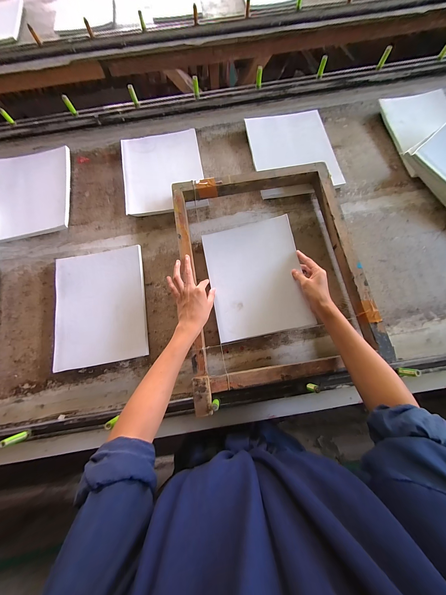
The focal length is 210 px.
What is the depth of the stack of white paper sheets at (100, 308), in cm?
50.5
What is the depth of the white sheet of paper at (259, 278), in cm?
50.1
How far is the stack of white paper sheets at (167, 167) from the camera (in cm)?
60.6
